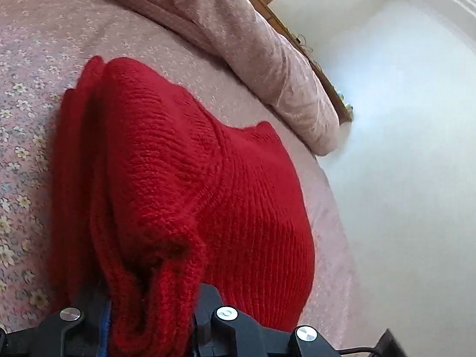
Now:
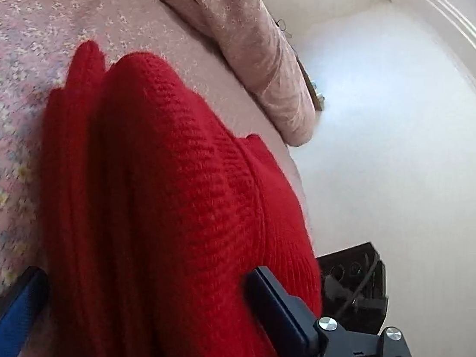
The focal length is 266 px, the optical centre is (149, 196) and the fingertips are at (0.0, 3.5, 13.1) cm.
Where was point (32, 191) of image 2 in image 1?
[46, 152]
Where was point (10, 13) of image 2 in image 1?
[33, 45]
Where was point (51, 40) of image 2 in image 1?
[64, 63]
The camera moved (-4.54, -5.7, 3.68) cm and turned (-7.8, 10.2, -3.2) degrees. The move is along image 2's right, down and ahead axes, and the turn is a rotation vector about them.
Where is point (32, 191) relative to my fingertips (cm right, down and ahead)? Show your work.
Same point in image 1: (46, 152)
Lens distortion: small
With the camera's turn undone = (46, 152) rotated by (7.8, -10.2, 3.2) degrees = (-14, 100)
Shift in y = 100 - 191 = -91 px
Pixels from centre = 100 - 196 = -96 px
Depth = (focal length * move down - pixels from centre * move ahead) / shift = (266 * (-5.7) - (-96) * 3.68) / (-91) = (-1516.2 - (-353.28)) / (-91) = -1162.92 / (-91) = 12.8 cm
Right of the camera ≈ -6.1 cm
Down from the camera ≈ -0.2 cm
From the fingertips = (right, down, depth) - fingertips = (-6.1, -0.2, 12.8) - (0.0, 3.5, 13.1) = (-6.1, -3.7, -0.3) cm
Between the fingers? no
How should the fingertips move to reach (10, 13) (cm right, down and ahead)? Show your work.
Same point in image 1: (33, 45)
Lens distortion: significant, but it mostly cancels in the depth
With the camera's turn undone = (33, 45) rotated by (7.8, -10.2, 3.2) degrees = (-33, -37)
Shift in y = -37 - 13 = -50 px
Pixels from centre = -37 - 196 = -233 px
Depth = (focal length * move down - pixels from centre * move ahead) / shift = (266 * (-5.7) - (-233) * 3.68) / (-50) = (-1516.2 - (-857.44)) / (-50) = -658.76 / (-50) = 13.2 cm
Right of the camera ≈ -9.6 cm
Down from the camera ≈ -12.6 cm
From the fingertips = (right, down, depth) - fingertips = (-9.6, -12.6, 13.2) - (0.0, 3.5, 13.1) = (-9.6, -16.1, 0.1) cm
Between the fingers? no
